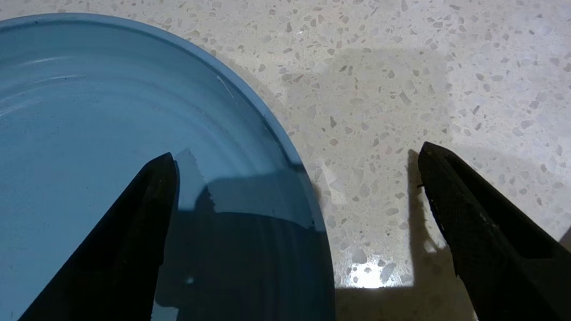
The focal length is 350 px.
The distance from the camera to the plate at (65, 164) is 13.5 cm.
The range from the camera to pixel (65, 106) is 14.1 cm.
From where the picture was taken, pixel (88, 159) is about 13.5 cm away.
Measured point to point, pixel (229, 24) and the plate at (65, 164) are 9.0 cm apart.
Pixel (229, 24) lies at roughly 15.4 cm from the camera.
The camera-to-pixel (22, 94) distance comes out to 14.3 cm.
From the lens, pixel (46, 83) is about 14.2 cm away.
